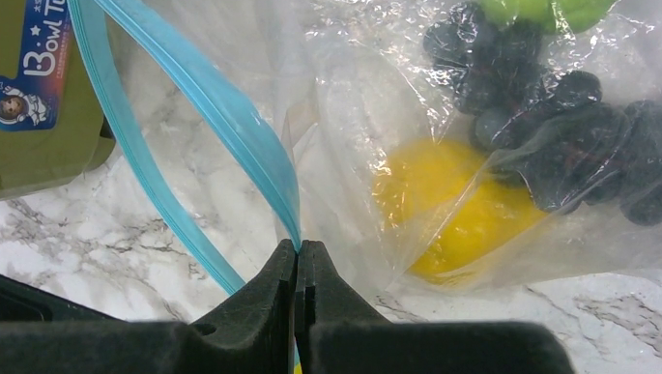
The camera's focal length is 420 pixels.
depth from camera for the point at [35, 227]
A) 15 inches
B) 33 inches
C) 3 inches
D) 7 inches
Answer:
A)
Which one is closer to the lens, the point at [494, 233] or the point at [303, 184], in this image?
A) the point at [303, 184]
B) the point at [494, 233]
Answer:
B)
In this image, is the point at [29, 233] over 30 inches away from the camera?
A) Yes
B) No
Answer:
B)
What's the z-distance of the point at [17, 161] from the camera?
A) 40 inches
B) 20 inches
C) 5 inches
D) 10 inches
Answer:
D)
